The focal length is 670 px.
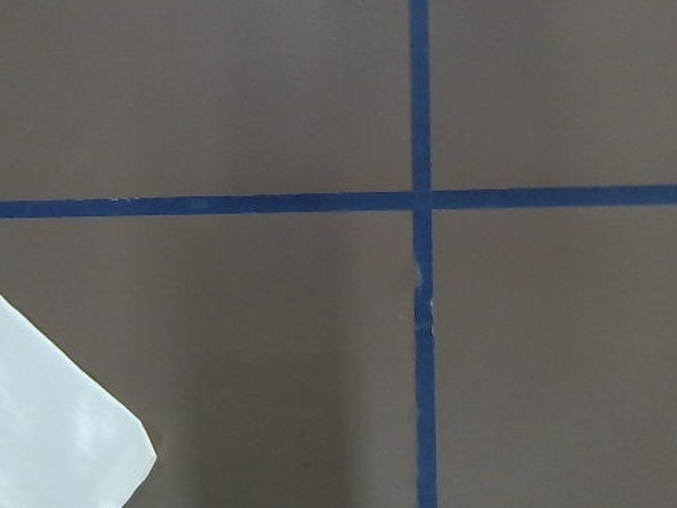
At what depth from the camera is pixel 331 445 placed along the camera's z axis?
1.166 ft

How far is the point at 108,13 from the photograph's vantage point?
1.215 feet

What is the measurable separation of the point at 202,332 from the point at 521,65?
221 mm

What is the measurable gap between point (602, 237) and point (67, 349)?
0.962 ft

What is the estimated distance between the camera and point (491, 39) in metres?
0.354

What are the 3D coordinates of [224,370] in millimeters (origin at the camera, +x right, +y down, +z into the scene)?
(-62, 63, 361)

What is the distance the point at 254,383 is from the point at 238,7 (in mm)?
207

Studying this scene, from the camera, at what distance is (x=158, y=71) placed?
0.367m

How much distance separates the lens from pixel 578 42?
35.1 centimetres

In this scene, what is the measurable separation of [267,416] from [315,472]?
3.8 centimetres

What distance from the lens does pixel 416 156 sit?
1.166ft

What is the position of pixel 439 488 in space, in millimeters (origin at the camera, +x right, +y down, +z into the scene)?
(52, 121, 351)

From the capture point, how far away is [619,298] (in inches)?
13.65

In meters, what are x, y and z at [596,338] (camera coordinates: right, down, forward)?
(0.130, 0.043, 0.347)

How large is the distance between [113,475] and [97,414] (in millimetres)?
34

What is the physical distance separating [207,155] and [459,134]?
13.7 cm

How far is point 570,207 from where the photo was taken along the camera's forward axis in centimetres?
34.9

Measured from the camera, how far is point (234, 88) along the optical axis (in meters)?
0.364
